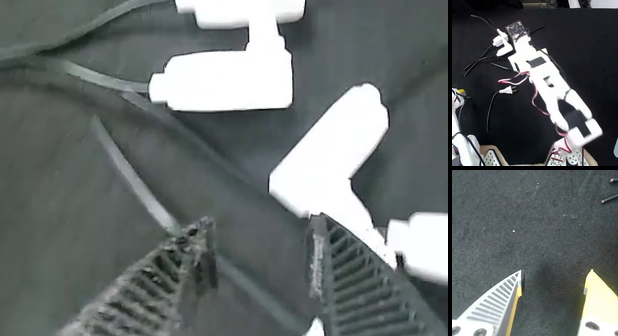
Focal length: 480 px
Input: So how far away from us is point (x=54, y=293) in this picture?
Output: roughly 198 mm
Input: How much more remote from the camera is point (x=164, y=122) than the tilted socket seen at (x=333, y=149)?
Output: roughly 37 mm
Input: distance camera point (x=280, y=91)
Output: roughly 185 mm
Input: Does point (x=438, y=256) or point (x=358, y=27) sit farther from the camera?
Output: point (x=358, y=27)
